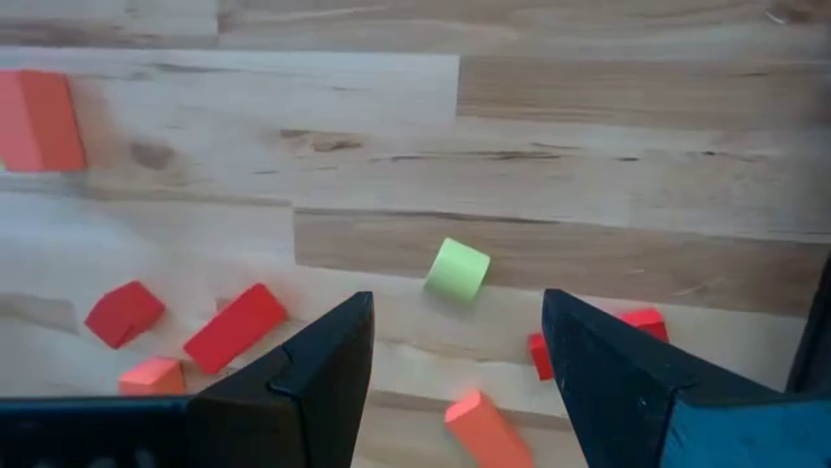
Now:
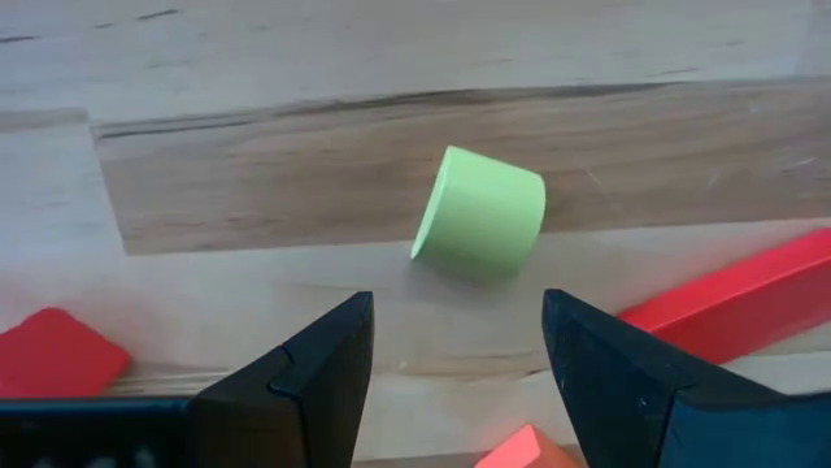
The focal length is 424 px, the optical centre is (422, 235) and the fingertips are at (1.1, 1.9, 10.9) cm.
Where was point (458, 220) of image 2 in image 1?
[443, 273]
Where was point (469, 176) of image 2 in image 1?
[453, 253]
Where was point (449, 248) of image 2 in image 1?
[438, 286]
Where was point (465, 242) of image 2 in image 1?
[445, 284]
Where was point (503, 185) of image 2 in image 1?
[469, 259]
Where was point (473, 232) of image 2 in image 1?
[448, 280]
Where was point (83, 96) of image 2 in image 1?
[292, 196]
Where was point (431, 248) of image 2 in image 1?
[430, 284]
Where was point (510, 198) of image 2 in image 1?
[471, 266]
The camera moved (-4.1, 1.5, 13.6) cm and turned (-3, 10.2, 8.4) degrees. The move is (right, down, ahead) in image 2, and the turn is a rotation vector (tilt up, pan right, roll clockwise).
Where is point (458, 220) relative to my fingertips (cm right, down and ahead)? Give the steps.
Same point in image 1: (443, 273)
Lens distortion: small
Corrected for the turn = (443, 273) rotated by (3, -10.2, -8.4) degrees = (371, 253)
Disparity in x = 371 - 458 = -87 px
Pixels from centre = 371 - 422 = -51 px
Depth = (focal length * move right - pixels from centre * move ahead) / disparity = (424 * (-4.1) - (-51) * 13.6) / (-87) = (-1738.4 - (-693.6)) / (-87) = -1044.8 / (-87) = 12.0 cm
Right of the camera = (x - centre x) * depth / focal length = (458 - 422) * 12.0 / 424 = 1.0 cm
Down from the camera = (y - centre y) * depth / focal length = (220 - 235) * 12.0 / 424 = -0.4 cm
Offset = (right, down, depth) - fingertips = (1.0, -0.4, 12.0) - (1.1, 1.9, 10.9) = (-0.1, -2.3, 1.1) cm
Between the fingers? no
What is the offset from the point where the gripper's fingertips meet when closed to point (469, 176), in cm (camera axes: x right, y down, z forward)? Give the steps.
Same point in image 1: (453, 253)
Lens distortion: small
Corrected for the turn = (453, 253) rotated by (3, -10.2, -8.4) degrees = (378, 232)
Disparity in x = 378 - 469 = -91 px
Pixels from centre = 378 - 422 = -44 px
Depth = (focal length * move right - pixels from centre * move ahead) / disparity = (424 * (-4.1) - (-44) * 13.6) / (-91) = (-1738.4 - (-598.4)) / (-91) = -1140 / (-91) = 12.5 cm
Right of the camera = (x - centre x) * depth / focal length = (469 - 422) * 12.5 / 424 = 1.4 cm
Down from the camera = (y - centre y) * depth / focal length = (176 - 235) * 12.5 / 424 = -1.7 cm
Offset = (right, down, depth) - fingertips = (1.4, -1.7, 12.5) - (1.1, 1.9, 10.9) = (0.3, -3.6, 1.6) cm
Between the fingers? no
